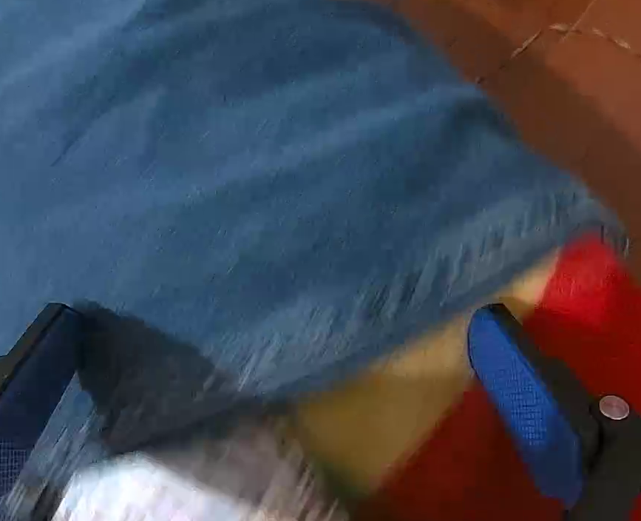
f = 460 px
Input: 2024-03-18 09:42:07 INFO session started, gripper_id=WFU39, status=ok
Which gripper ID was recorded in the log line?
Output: WFU39
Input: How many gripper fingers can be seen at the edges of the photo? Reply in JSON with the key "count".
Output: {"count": 2}
Input: Compute the depth of the surface at 92,35 in camera coordinates. In cm, please. Just the number.
Output: 12.5
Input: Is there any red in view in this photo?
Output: Yes, there is.
Input: camera to the spot @ 211,136 distance pls
In cm, please. Just the number.
Output: 12.0
Input: Tell me the distance between the spot @ 211,136 and the surface at 324,58. In cm, please. Just the number.
Output: 4.4
Input: Would the surface at 275,83 be more than 30 cm from the camera in this shot?
Output: No
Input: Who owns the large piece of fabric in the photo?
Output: The photo can't tell us who owns it.
